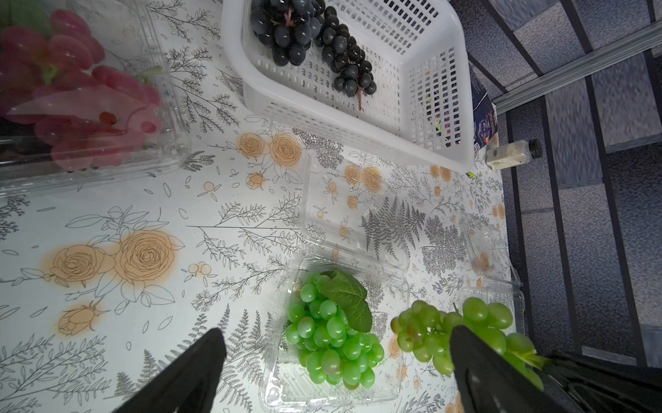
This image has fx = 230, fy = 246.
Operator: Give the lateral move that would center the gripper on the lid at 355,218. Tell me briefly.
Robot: About 31 mm to the right.
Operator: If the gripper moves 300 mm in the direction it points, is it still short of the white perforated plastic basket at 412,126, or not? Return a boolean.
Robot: True
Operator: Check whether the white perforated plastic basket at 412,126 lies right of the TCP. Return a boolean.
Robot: True
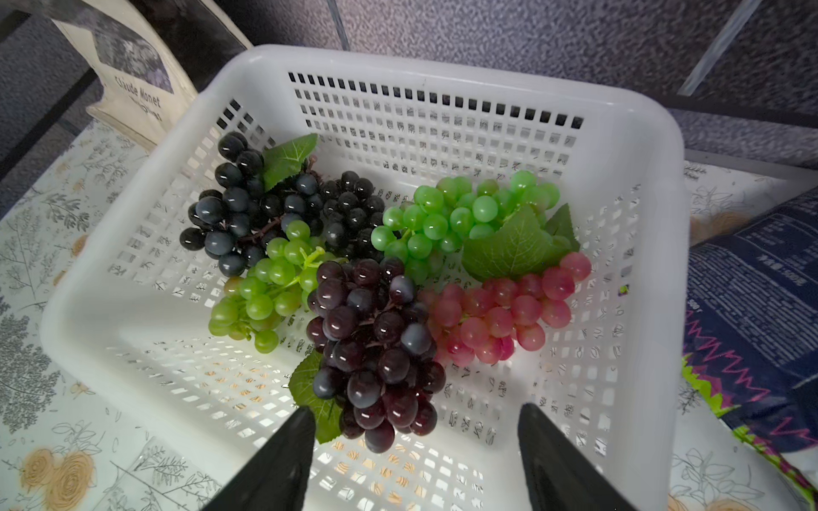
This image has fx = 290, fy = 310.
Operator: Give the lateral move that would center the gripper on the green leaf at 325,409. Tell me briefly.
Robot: About 54 mm to the left.
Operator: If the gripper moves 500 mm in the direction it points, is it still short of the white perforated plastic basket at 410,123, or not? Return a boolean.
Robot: False
